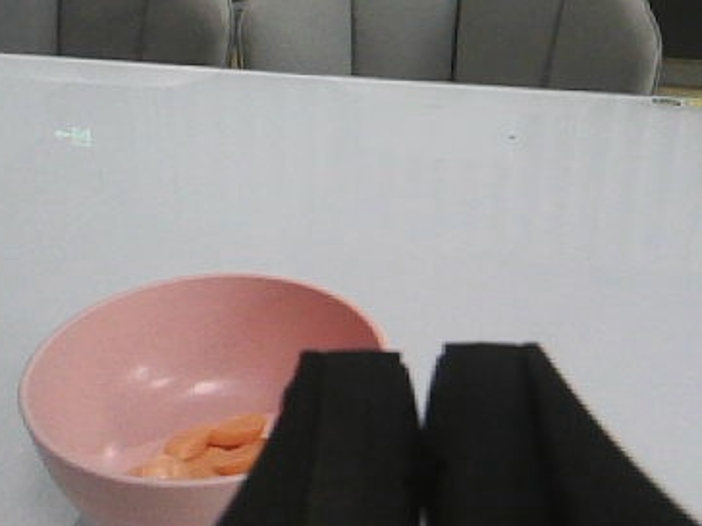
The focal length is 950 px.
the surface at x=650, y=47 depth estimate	97.9 centimeters
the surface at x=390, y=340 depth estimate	48.9 centimeters
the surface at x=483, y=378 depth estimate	10.8 centimeters
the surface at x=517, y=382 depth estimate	10.6 centimeters
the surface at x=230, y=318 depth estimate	41.8 centimeters
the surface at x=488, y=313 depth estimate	51.6 centimeters
